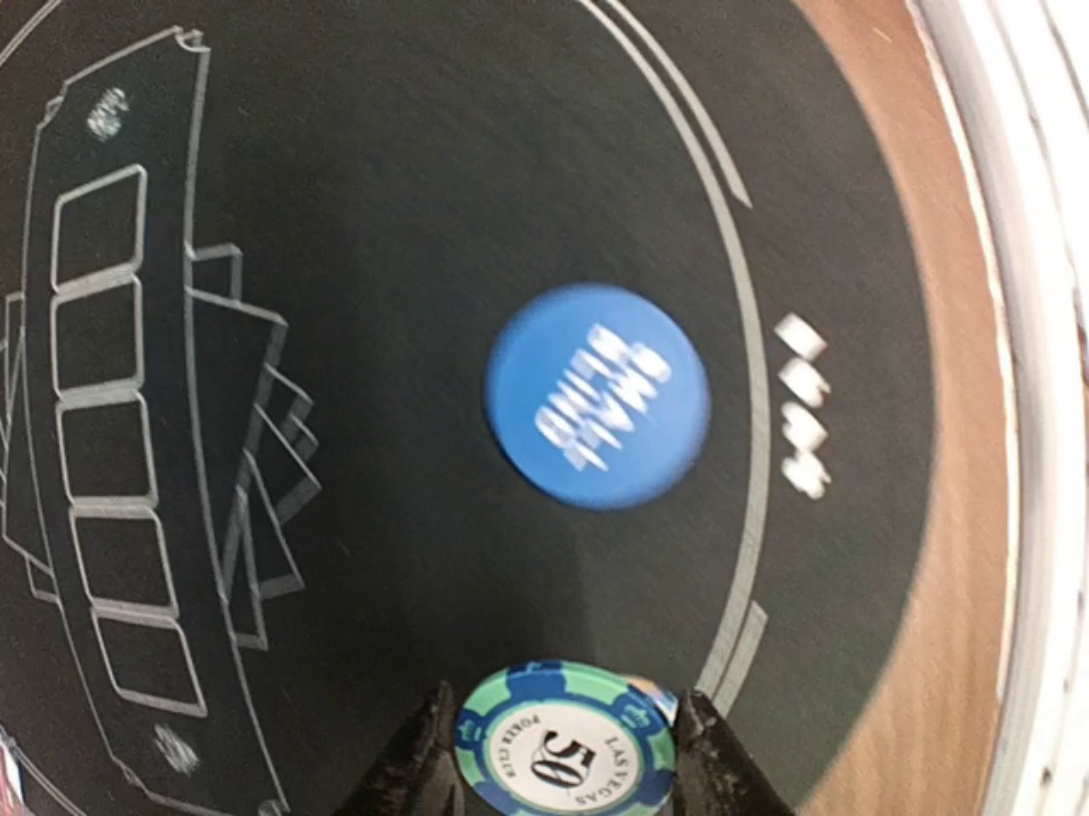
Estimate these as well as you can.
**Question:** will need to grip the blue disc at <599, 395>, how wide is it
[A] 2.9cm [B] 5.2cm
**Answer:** B

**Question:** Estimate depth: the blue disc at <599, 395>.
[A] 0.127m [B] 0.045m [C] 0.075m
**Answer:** A

